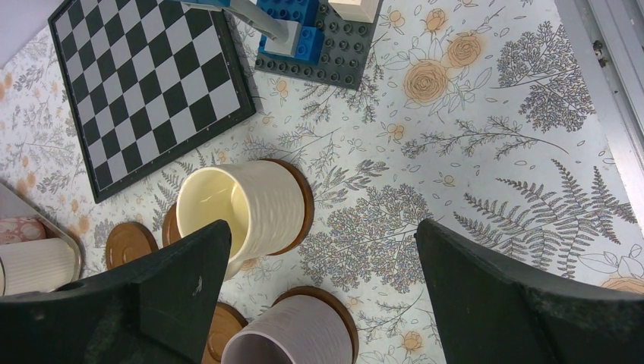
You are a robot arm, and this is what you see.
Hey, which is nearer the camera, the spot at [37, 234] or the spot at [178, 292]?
The spot at [178, 292].
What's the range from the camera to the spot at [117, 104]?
46.1 cm.
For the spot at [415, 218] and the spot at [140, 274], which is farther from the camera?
The spot at [415, 218].
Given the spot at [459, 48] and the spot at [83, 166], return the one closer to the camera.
The spot at [459, 48].
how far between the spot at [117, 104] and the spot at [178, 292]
46.6 cm.
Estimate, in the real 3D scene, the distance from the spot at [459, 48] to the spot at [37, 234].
71.6 cm.
